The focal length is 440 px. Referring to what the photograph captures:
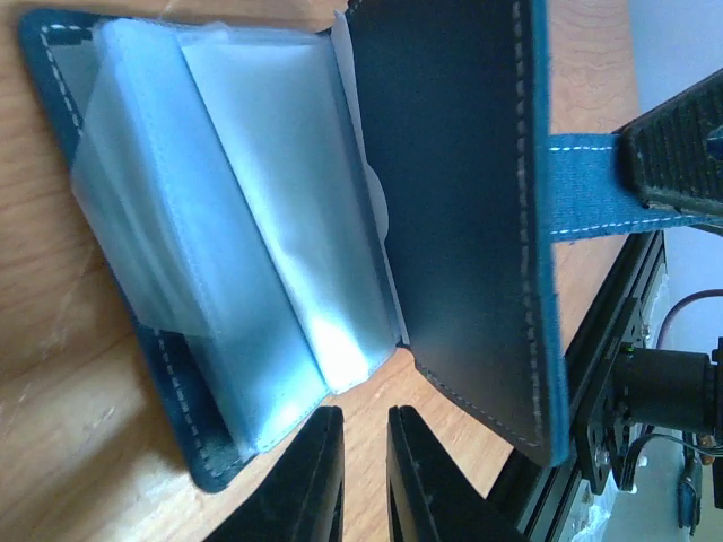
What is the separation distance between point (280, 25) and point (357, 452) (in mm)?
135

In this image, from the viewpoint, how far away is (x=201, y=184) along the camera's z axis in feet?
0.293

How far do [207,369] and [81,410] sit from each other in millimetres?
25

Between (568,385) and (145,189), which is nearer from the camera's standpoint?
(145,189)

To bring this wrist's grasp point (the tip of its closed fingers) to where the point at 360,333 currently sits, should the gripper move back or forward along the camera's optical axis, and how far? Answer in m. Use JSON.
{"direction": "forward", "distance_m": 0.021}

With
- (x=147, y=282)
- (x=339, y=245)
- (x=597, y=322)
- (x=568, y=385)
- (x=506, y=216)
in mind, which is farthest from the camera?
(x=597, y=322)

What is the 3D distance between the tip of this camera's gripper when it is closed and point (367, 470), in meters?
0.065

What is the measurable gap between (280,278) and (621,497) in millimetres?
444

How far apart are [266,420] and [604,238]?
0.377 metres

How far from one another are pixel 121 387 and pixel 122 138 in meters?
0.052

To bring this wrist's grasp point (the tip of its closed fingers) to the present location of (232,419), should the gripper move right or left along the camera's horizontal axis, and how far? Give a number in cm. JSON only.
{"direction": "left", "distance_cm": 2.9}

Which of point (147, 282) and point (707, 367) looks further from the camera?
point (707, 367)

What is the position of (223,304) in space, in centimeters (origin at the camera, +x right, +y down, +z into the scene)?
(-2.8, 0.7, 9.2)

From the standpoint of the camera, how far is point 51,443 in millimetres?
84

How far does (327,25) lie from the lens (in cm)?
14.1

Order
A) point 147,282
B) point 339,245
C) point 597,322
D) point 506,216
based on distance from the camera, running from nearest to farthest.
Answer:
point 506,216 → point 147,282 → point 339,245 → point 597,322

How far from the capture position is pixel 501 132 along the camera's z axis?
66 mm

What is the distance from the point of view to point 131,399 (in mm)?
95

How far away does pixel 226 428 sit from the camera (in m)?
0.101

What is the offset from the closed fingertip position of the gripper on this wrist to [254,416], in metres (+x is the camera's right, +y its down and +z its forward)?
(-0.024, -0.003, 0.002)

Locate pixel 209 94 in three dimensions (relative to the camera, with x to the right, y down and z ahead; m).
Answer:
(-0.031, -0.037, 0.091)

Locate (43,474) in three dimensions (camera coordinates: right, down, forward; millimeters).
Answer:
(-60, 39, 83)

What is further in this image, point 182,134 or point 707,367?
point 707,367

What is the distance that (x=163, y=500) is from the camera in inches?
3.93

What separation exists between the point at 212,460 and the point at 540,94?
9.7 centimetres

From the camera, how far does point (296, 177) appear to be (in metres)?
0.104

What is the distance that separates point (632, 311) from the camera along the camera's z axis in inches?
16.14
